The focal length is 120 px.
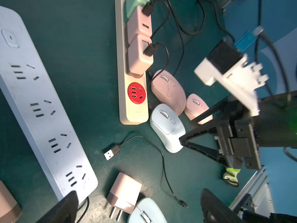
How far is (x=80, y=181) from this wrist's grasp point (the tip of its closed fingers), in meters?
0.096

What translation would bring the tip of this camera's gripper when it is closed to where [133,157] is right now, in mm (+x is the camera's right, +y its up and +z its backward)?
(-21, -22, -132)

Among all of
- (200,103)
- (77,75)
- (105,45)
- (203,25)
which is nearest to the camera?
(77,75)

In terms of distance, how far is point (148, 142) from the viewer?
0.809 feet

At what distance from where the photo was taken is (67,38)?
0.193m

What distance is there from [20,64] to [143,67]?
149mm

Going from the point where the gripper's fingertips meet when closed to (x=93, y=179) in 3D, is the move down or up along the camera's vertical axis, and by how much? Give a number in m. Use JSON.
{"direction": "down", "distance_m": 0.029}

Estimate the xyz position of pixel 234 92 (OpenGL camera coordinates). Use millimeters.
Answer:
(99, 20, -155)

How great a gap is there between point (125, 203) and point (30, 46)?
228mm

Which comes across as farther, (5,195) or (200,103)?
(200,103)

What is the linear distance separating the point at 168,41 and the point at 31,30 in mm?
279

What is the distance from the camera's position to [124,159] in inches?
8.35

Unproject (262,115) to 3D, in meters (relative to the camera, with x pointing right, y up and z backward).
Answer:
(0.145, -0.006, -0.171)

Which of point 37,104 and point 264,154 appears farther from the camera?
point 264,154

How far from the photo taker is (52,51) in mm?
178

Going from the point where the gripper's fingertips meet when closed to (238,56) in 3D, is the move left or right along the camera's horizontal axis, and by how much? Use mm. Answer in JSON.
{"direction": "right", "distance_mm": 101}

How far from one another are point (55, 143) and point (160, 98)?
0.661 ft

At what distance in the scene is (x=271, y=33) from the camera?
0.512 m

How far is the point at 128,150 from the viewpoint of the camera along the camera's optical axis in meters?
0.220

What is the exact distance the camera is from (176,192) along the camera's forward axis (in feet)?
0.873

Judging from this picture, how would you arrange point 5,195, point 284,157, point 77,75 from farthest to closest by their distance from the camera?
1. point 284,157
2. point 77,75
3. point 5,195

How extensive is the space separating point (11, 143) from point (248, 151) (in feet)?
0.933

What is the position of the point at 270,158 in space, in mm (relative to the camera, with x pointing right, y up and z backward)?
(514, -187, -554)

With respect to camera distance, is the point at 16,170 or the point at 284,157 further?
the point at 284,157

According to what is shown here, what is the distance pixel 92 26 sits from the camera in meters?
0.221

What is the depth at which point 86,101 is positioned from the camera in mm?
193

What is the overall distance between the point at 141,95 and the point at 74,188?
158 millimetres
